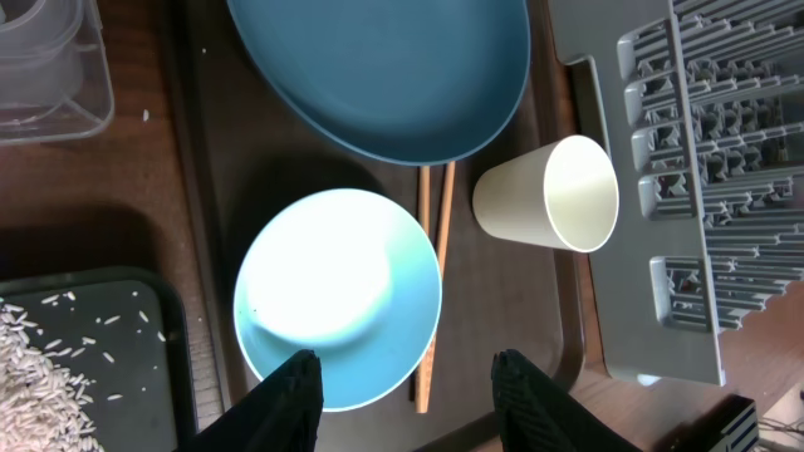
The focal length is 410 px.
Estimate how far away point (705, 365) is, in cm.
33.0
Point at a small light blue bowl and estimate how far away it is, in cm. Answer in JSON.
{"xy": [339, 284], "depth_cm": 26.1}
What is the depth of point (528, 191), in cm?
25.8
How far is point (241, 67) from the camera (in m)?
0.240
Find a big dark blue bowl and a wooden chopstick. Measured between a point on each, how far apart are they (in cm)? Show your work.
Big dark blue bowl: pixel (397, 70), depth ≈ 28.9 cm
Wooden chopstick: pixel (445, 209), depth ≈ 30.6 cm
Offset across the image ≈ 10.3 cm
Depth offset = 30.6 - 28.9 = 1.7 cm
Straight-line distance = √(offset across the image² + depth offset²) = √(10.3² + 1.7²) = 10.4 cm
